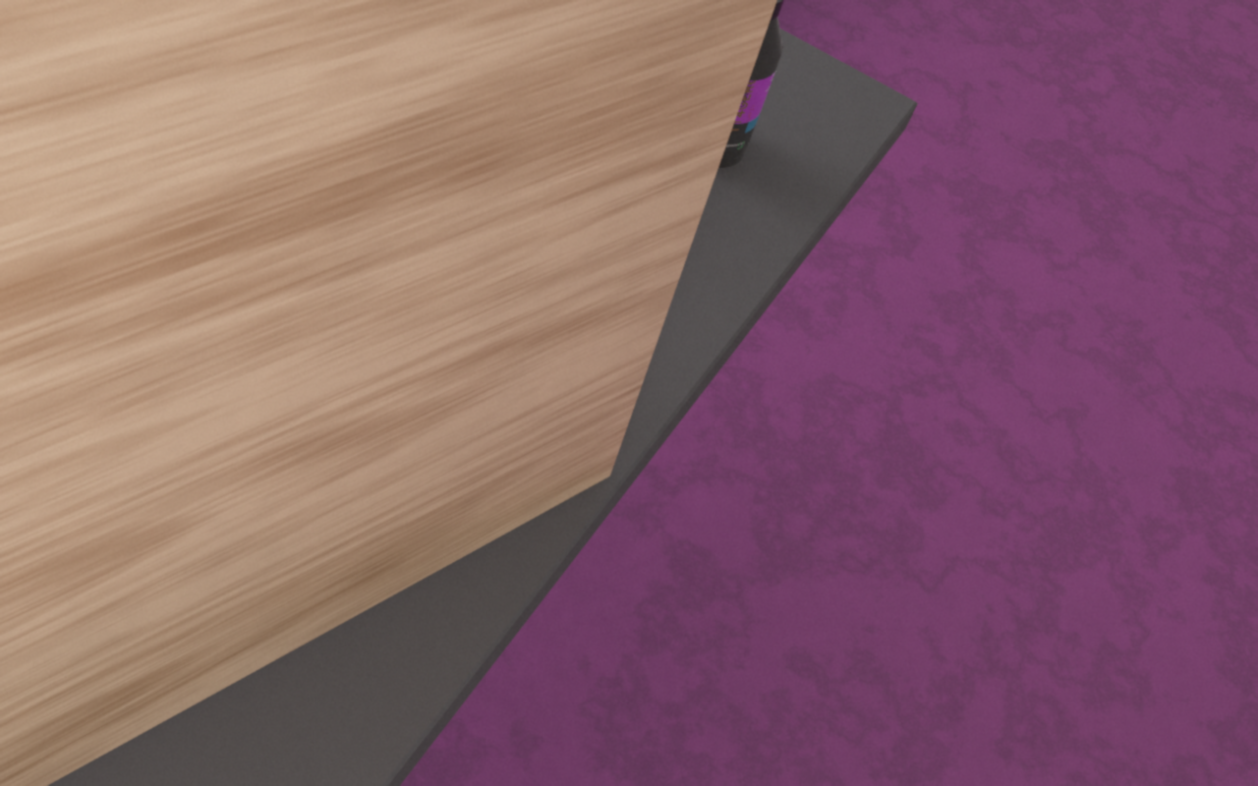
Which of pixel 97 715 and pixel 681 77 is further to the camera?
pixel 97 715

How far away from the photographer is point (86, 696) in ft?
1.60

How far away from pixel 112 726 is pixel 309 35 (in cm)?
33.8

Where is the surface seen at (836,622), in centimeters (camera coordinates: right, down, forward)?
(23.2, 25.6, 138.8)

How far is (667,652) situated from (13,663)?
3.077 feet

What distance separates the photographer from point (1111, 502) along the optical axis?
1.58 meters

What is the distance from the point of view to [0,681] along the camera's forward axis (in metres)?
0.44

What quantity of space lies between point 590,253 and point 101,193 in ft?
0.69

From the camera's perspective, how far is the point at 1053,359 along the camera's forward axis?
5.623 ft

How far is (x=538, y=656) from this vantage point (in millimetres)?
1289

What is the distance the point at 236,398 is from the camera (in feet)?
1.34

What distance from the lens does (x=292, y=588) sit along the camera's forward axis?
533 mm

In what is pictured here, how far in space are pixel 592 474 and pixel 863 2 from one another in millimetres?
1712

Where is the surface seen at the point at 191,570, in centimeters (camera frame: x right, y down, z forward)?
(-16.5, 6.7, 46.9)

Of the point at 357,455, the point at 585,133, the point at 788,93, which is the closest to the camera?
the point at 585,133

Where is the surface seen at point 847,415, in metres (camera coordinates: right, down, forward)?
(0.277, 0.028, 1.576)

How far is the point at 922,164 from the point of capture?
1.91 meters

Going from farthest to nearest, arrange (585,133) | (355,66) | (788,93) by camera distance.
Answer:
1. (788,93)
2. (585,133)
3. (355,66)

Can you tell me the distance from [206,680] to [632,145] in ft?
0.99

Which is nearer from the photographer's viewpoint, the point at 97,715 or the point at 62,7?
the point at 62,7

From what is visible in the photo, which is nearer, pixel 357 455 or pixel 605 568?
pixel 357 455

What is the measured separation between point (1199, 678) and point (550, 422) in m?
1.16

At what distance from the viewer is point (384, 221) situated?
389 millimetres
